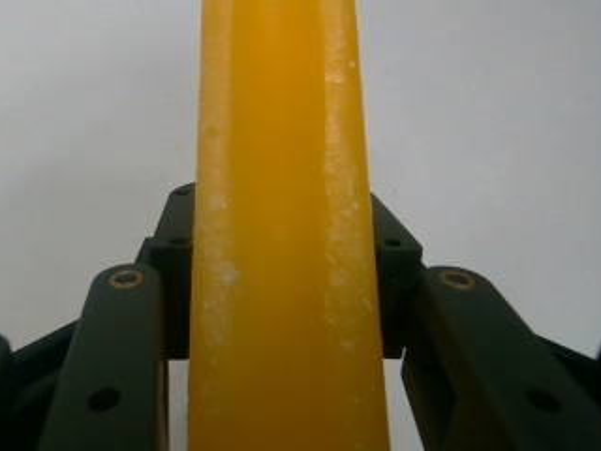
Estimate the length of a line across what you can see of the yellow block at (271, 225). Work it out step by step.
True span ≈ 3.2 cm
Edge pixels: (196, 225), (370, 225)
Span in pixels = 370 - 196 = 174 px
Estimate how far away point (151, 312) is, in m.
0.07
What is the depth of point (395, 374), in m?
0.18
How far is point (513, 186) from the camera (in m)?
0.21
